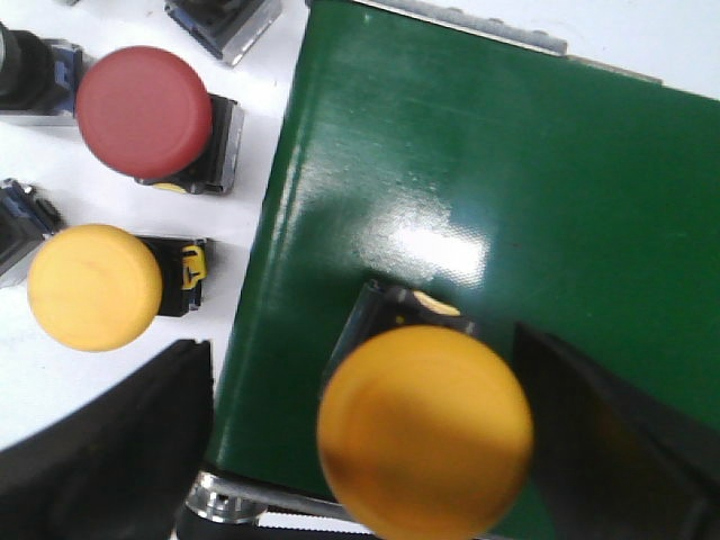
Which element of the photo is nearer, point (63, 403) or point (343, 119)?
point (343, 119)

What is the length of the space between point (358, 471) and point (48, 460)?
0.048 meters

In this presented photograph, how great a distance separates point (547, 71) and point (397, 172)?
0.056 m

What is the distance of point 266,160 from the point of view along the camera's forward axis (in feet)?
0.779

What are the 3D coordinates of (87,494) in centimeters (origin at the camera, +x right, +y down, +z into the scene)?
(-3.3, 3.0, 6.7)

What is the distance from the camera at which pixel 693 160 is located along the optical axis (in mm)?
175

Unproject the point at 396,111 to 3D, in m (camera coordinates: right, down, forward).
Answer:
(0.011, -0.042, 0.171)

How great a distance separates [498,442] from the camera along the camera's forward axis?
95 millimetres

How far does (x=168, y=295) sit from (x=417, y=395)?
130 millimetres

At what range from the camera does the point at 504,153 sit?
173 millimetres

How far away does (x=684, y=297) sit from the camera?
0.177m

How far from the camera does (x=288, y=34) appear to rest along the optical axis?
0.236 meters

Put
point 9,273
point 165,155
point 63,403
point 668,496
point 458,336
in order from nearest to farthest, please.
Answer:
point 668,496
point 458,336
point 165,155
point 9,273
point 63,403

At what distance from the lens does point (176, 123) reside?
0.534ft

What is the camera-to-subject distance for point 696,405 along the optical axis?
0.586 feet

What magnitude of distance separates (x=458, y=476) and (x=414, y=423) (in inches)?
0.45

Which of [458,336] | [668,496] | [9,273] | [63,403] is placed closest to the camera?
[668,496]

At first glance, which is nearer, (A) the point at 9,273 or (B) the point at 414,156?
(B) the point at 414,156

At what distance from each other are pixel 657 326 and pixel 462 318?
66 mm

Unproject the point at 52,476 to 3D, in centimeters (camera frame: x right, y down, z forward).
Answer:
(-3.6, 2.6, 6.4)

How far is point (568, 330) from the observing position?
17.6cm

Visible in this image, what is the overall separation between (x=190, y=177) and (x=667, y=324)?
167 mm

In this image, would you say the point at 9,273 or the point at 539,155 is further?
the point at 9,273
